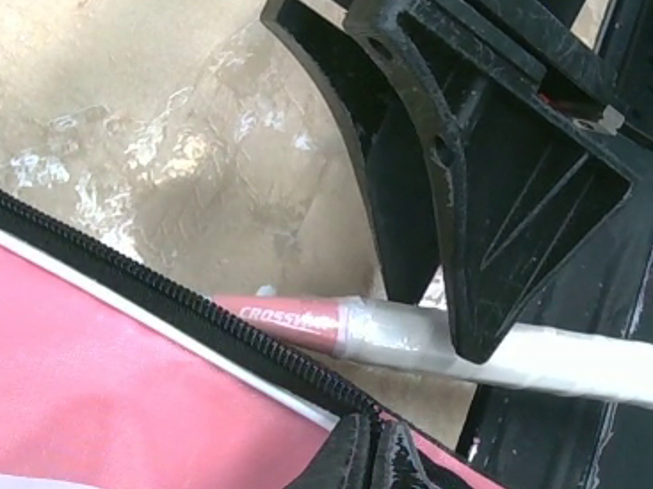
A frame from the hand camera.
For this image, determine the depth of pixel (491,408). It's about 12.3 inches away.
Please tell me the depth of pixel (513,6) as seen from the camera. Somewhere near 7.5 inches.
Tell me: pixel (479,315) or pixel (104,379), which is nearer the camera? Pixel (104,379), I think.
